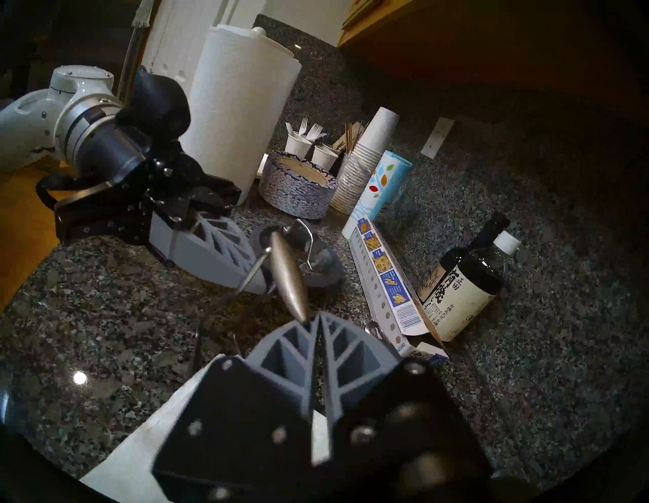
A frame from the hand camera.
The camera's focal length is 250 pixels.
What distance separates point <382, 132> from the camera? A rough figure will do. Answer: The depth is 0.61 meters.
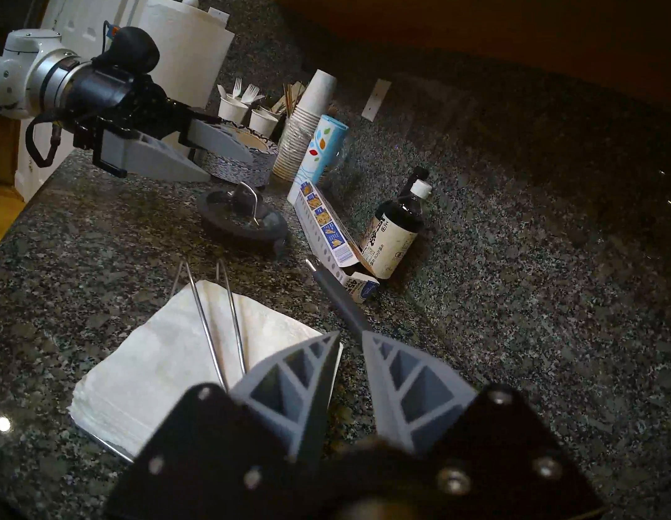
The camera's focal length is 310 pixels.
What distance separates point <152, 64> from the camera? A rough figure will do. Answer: The depth is 0.24 meters.
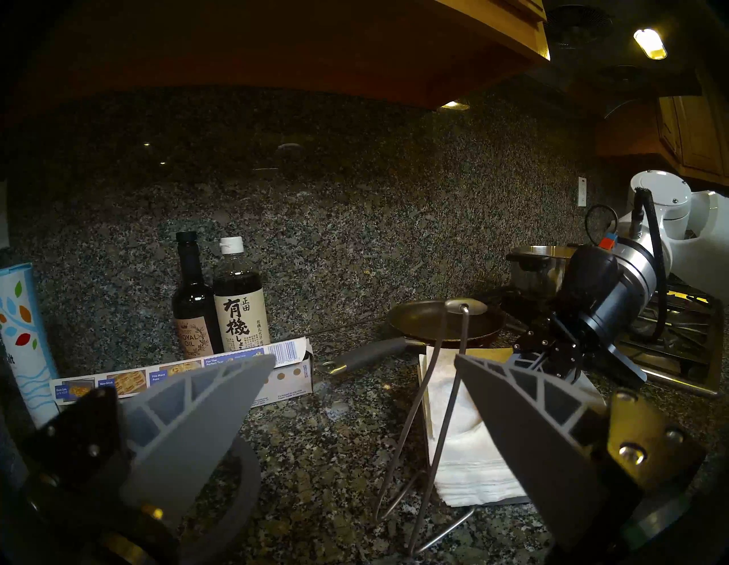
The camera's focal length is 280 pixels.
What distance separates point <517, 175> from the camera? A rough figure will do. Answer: The depth is 0.75 meters.
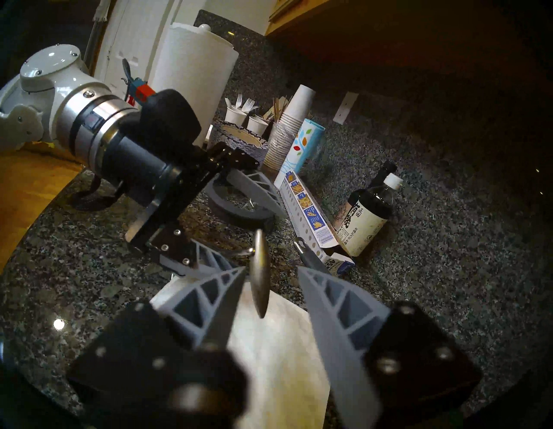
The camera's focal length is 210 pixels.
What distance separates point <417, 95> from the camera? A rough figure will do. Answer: The depth is 0.44 meters.
